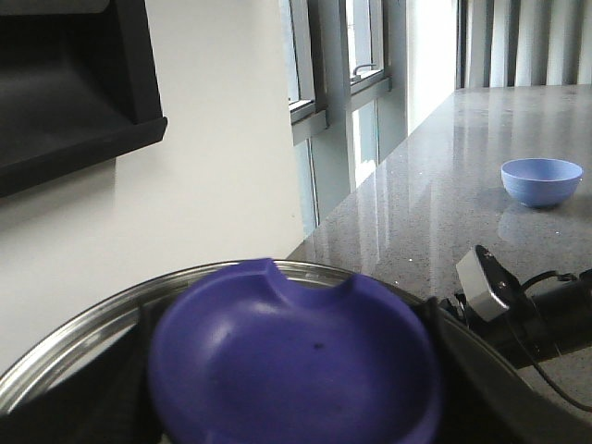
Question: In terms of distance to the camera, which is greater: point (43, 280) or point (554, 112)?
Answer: point (554, 112)

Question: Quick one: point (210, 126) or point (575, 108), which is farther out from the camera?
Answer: point (575, 108)

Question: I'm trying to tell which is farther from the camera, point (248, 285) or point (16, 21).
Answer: point (16, 21)

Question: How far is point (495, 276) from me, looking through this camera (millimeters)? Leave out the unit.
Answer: 393

